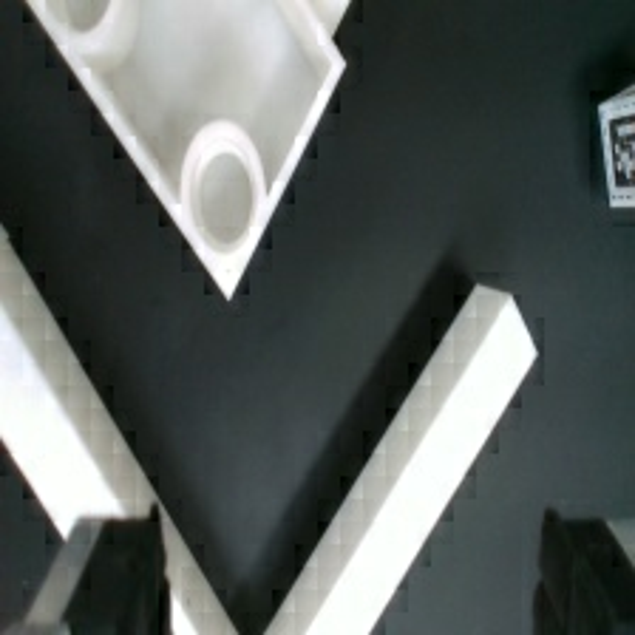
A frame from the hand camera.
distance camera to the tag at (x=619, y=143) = 21.9 cm.
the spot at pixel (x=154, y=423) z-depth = 20.4 cm.
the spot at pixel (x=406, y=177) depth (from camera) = 21.6 cm.
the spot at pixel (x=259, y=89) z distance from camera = 20.0 cm.
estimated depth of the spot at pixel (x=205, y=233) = 18.6 cm.
